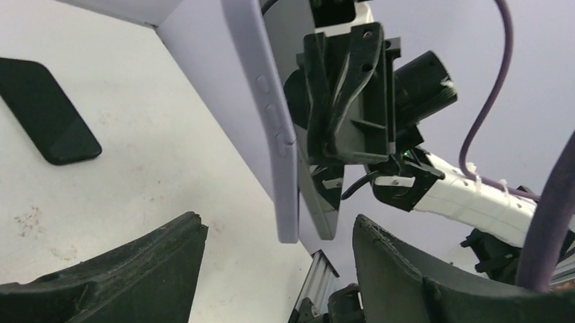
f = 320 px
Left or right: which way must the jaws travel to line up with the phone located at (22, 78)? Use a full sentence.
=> The phone located at (22, 78) lies to the gripper's left.
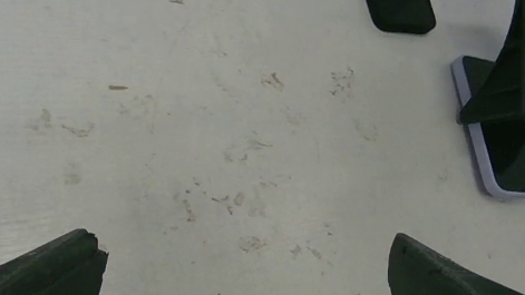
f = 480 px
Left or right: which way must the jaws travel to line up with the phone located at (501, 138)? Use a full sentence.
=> The phone located at (501, 138) lies to the gripper's right.
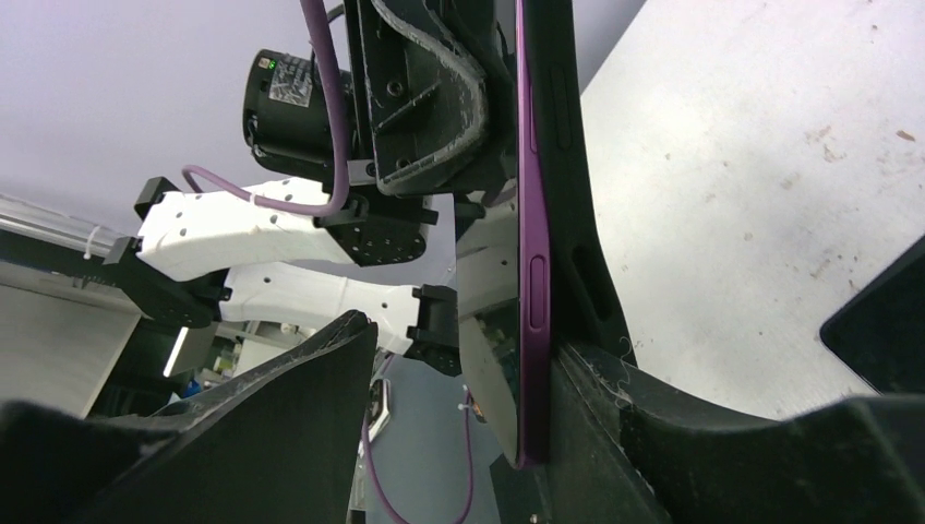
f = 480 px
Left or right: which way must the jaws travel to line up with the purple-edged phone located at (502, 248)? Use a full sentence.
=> The purple-edged phone located at (502, 248) lies to the gripper's right.
